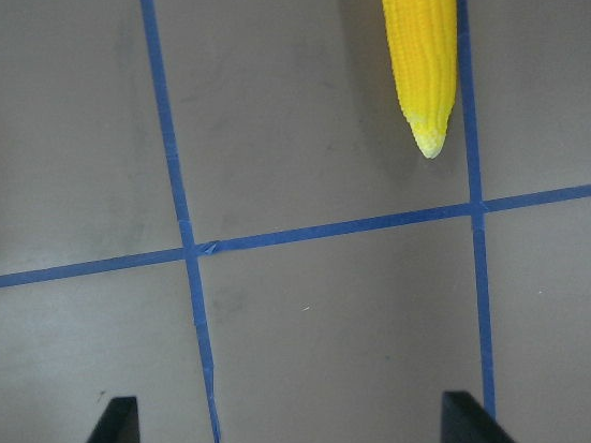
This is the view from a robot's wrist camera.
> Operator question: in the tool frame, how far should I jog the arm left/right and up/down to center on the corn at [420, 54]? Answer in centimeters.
Right: 10.6 cm; up: 15.8 cm.
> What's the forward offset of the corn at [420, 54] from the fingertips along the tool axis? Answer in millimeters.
207 mm.
